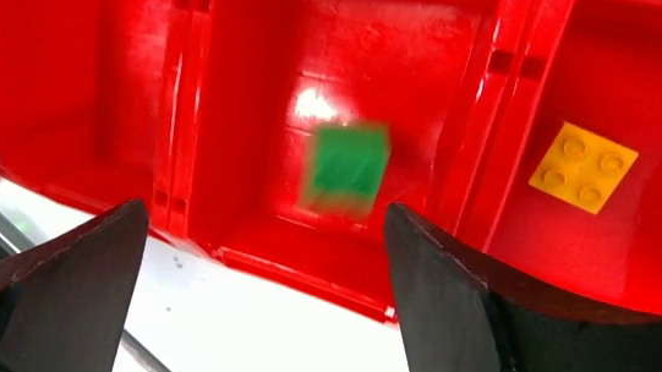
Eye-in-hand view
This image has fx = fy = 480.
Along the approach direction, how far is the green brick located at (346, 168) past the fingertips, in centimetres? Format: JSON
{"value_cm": 6}
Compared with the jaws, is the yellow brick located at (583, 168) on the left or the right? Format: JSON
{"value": "right"}
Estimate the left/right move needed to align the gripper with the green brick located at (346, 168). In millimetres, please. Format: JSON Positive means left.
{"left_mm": -36}
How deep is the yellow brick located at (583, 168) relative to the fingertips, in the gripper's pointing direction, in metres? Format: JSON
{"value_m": 0.05}
